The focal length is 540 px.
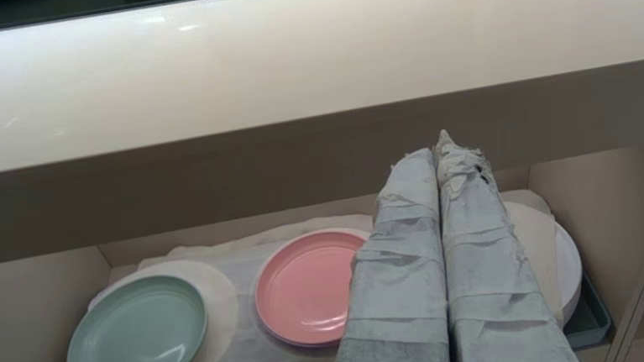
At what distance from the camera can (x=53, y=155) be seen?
17.28 inches

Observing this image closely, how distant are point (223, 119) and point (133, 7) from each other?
0.28 meters

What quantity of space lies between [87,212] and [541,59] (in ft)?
1.29

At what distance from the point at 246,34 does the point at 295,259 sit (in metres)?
0.41

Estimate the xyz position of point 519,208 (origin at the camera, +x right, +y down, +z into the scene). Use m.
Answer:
(0.325, 0.046, 0.858)

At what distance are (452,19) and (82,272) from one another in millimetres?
730

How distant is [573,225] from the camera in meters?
0.82

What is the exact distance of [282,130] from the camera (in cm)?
42.8

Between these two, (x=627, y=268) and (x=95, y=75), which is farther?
(x=627, y=268)

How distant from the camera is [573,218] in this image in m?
0.81

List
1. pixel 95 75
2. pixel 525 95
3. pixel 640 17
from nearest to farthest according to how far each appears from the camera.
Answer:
pixel 525 95 → pixel 640 17 → pixel 95 75

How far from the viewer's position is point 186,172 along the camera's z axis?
0.45 meters

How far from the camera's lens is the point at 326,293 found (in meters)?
0.80

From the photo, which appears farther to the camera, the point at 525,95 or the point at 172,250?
the point at 172,250

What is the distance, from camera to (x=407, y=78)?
44.2cm

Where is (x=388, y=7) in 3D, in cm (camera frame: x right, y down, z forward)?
(6.8, -17.6, 54.8)

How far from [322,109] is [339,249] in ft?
1.48

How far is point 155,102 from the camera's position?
47.5 cm

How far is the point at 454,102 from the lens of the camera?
0.42m

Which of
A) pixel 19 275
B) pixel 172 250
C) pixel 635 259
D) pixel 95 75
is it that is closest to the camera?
pixel 95 75

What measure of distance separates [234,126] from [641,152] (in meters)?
0.46

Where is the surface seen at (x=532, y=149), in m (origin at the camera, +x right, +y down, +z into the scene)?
(0.191, -0.028, 0.472)
